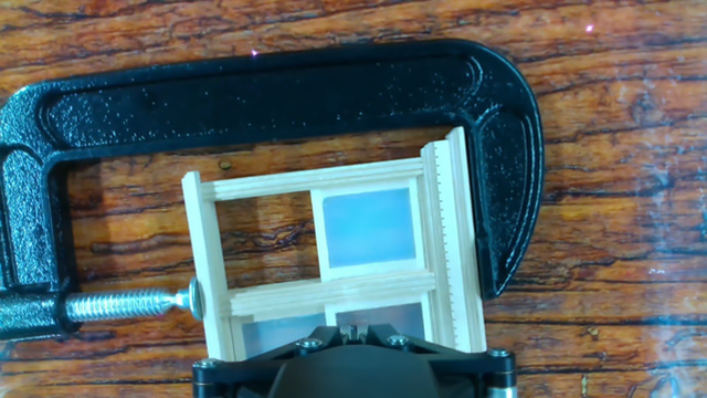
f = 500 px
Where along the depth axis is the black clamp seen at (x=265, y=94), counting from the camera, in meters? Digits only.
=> 0.264
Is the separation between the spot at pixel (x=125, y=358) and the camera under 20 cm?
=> no
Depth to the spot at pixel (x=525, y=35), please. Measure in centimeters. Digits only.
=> 27.7
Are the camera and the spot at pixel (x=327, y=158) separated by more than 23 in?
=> no
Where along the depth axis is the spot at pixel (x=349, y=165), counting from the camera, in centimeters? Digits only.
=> 26.7
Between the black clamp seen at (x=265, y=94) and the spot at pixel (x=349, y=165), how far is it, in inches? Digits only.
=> 2.3
